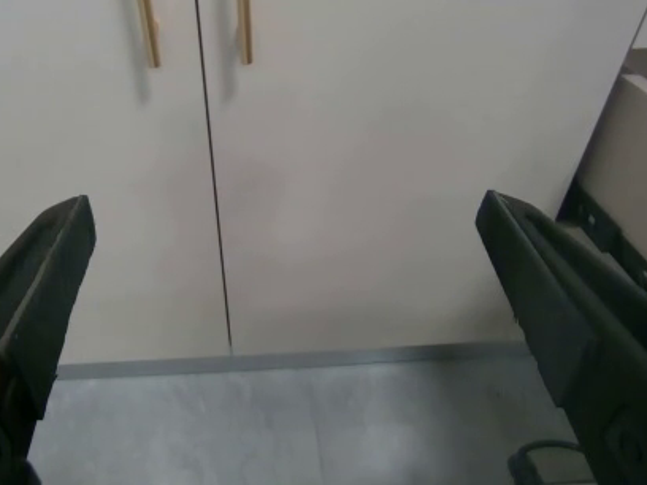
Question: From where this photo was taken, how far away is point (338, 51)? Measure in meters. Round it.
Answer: 0.44 m.

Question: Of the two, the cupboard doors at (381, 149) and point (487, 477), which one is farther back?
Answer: Point (487, 477).

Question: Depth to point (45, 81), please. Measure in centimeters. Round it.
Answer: 41 cm.

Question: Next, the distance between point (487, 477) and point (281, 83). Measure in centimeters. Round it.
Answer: 59 cm.

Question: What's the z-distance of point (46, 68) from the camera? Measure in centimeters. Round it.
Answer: 40 cm.

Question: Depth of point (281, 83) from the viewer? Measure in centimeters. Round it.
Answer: 45 cm.

